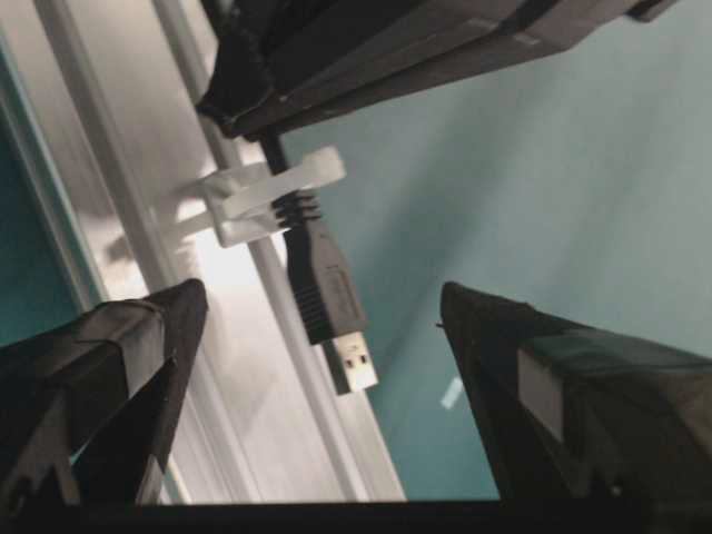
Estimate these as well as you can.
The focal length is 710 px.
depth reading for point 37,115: 16.5cm.
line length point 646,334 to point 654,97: 11.9cm.
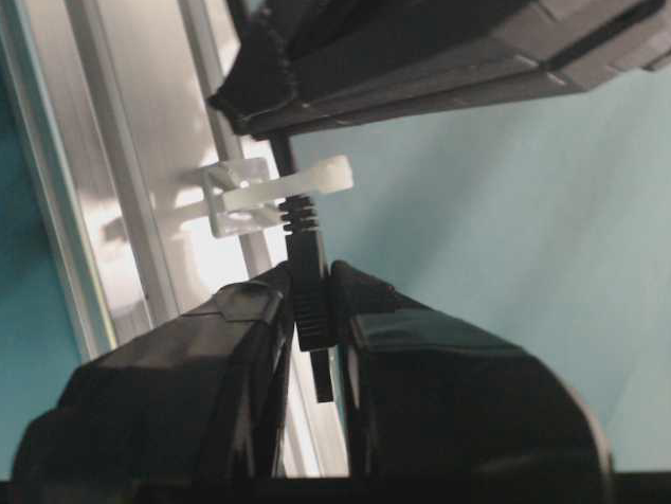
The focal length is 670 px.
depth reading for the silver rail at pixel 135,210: 16.5cm.
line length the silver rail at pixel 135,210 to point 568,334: 22.1cm.
